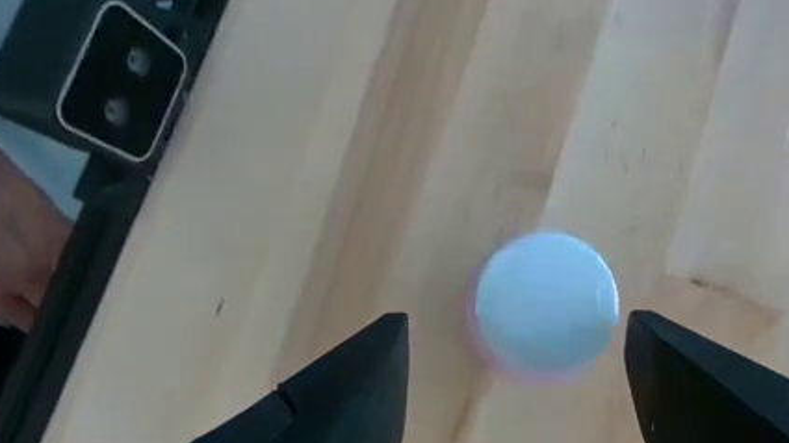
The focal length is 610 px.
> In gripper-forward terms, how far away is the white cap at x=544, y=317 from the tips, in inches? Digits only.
0.2
